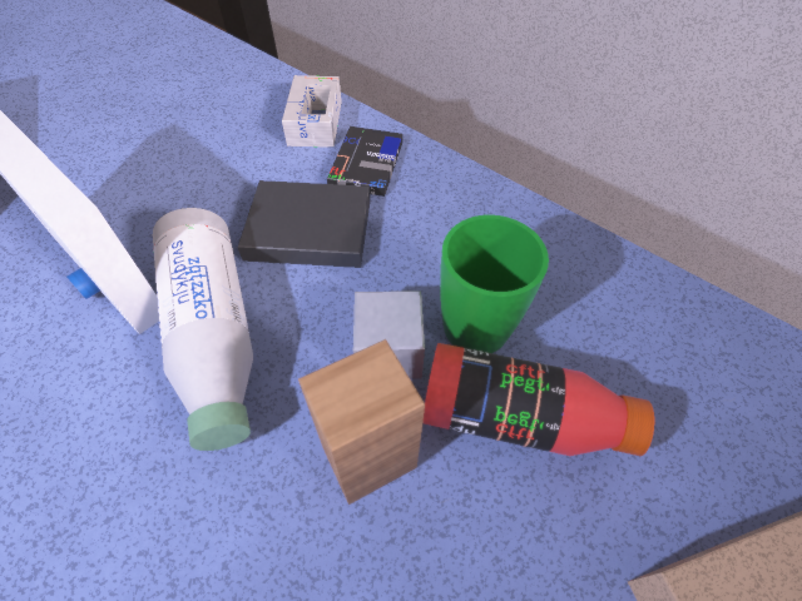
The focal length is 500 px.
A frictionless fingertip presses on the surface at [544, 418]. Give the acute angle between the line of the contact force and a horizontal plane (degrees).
50
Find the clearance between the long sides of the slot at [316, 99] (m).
0.02
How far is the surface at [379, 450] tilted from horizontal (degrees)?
90
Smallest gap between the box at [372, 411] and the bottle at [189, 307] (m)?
0.04
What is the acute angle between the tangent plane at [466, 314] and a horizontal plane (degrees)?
86
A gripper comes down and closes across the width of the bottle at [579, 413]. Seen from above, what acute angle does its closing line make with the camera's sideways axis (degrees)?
78
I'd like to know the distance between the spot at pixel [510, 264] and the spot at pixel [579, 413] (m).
0.10
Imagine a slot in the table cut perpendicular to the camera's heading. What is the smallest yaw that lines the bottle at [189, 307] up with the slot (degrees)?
71
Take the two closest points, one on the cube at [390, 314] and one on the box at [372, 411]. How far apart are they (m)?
0.02
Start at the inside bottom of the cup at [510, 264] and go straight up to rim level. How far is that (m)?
0.07
